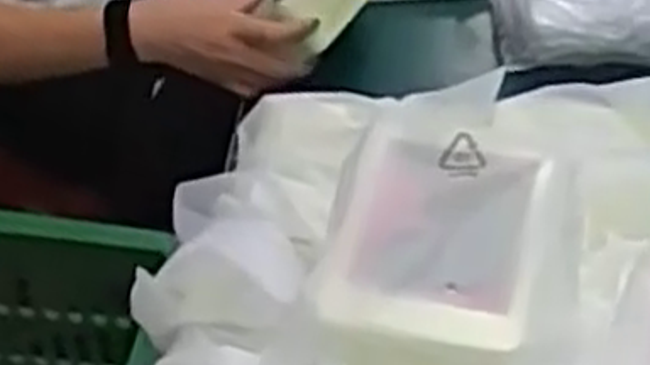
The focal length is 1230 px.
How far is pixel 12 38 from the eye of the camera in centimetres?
103.2

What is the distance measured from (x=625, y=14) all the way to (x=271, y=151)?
0.407 metres

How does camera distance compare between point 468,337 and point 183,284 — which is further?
point 183,284

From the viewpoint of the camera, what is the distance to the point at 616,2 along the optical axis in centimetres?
102.4

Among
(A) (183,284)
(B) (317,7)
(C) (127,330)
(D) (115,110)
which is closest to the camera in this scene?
(A) (183,284)

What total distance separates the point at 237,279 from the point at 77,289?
0.330 metres

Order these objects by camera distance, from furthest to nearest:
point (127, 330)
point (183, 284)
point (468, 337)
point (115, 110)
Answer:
point (115, 110), point (127, 330), point (183, 284), point (468, 337)

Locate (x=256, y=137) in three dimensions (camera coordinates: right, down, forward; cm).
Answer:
(-4.2, -2.8, 77.4)

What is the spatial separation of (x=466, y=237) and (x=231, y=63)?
447 mm

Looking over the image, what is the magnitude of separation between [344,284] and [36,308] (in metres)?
0.418

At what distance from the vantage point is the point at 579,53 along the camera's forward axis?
3.500ft

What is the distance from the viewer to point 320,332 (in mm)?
610

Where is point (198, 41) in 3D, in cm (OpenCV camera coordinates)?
(-10.2, -11.5, 101.5)

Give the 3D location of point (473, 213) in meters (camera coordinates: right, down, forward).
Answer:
(0.077, 0.016, 0.634)

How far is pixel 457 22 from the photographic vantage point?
1.176m

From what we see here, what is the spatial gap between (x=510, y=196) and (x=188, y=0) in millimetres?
454

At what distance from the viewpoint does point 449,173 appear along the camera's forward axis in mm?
657

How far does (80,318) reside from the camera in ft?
3.129

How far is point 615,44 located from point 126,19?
0.422 m

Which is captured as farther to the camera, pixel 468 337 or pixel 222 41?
pixel 222 41

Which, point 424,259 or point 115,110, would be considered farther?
point 115,110

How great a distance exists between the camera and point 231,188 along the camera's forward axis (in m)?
0.710

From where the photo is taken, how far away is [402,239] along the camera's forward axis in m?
0.634
